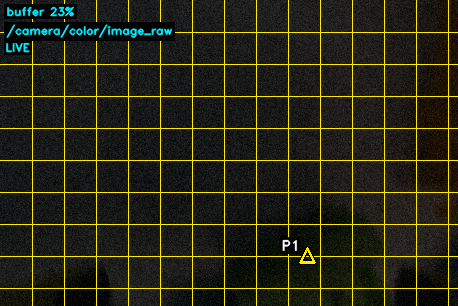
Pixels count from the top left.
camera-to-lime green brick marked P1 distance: 12 cm
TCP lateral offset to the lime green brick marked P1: right by 2 cm
